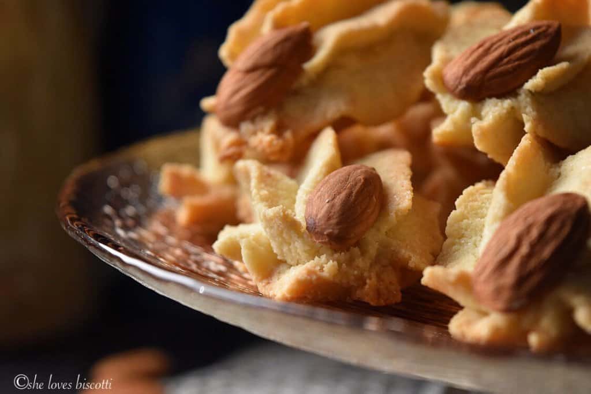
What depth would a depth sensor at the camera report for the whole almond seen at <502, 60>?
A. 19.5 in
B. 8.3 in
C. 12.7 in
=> B
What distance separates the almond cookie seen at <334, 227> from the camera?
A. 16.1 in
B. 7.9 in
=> B
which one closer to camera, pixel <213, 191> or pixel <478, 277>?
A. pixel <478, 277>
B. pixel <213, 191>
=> A
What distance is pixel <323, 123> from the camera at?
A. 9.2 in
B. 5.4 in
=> A
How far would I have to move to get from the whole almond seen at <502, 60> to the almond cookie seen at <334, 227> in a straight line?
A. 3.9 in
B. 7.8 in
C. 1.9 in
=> C
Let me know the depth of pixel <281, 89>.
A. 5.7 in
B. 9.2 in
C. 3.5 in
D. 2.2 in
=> B
